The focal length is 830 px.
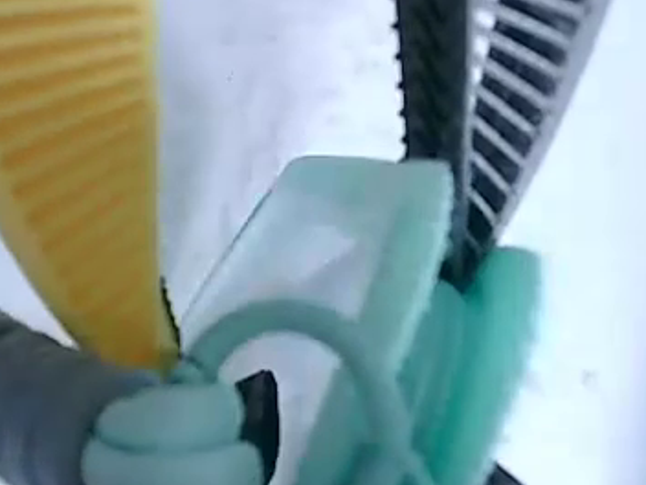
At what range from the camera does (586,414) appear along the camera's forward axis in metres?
0.481

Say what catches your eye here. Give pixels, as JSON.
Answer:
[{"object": "looped cord", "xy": [301, 428]}]

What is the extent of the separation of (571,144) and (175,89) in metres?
0.240

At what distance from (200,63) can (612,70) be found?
0.262 metres

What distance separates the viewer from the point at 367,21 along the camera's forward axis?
0.350 m

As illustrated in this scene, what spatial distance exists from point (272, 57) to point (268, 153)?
0.036m

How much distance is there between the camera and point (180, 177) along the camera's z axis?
0.299 m

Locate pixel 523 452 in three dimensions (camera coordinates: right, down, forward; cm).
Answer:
(11.0, 11.5, 44.6)

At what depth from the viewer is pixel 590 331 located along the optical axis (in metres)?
0.475

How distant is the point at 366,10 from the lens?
0.348 metres

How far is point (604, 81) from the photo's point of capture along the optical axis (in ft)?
1.507

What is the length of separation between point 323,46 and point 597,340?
0.255 m

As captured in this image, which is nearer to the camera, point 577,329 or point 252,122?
point 252,122

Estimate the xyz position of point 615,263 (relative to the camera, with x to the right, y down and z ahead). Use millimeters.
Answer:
(173, 12, 483)

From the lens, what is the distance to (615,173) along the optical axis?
474 mm

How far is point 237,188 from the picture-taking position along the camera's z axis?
12.44 inches
